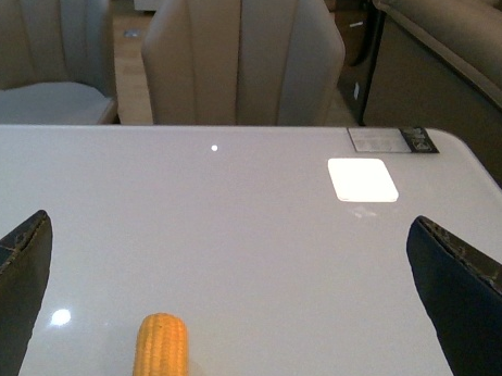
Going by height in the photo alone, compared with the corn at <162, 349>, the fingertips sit higher.
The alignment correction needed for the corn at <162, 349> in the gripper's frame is 0.04 meters to the left and 0.28 meters down.
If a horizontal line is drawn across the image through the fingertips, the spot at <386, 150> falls above it.
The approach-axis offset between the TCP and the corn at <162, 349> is 0.15 meters.
